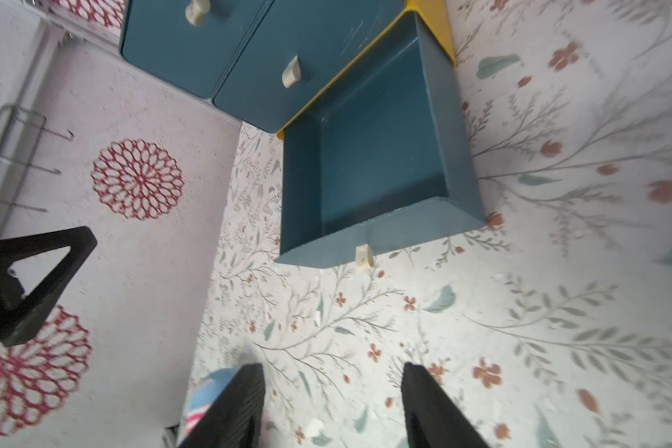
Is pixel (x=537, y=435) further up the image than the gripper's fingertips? no
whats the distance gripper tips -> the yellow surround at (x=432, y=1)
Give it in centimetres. approximately 27.2 centimetres
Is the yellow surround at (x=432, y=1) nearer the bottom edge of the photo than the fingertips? no
